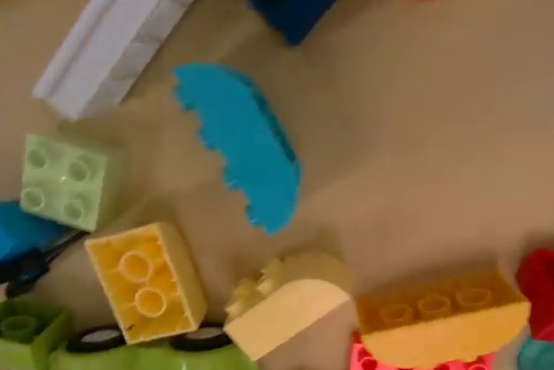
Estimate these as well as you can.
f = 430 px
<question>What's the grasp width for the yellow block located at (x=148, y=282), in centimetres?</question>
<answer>Somewhere near 3.7 centimetres.</answer>
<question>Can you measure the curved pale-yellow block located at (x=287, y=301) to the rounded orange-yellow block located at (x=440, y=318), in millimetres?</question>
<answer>About 59 millimetres apart.</answer>
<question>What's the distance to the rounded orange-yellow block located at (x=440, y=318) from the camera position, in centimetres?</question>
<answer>About 16.5 centimetres.</answer>
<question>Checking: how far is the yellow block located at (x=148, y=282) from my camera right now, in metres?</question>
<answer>Close to 0.178 metres.</answer>
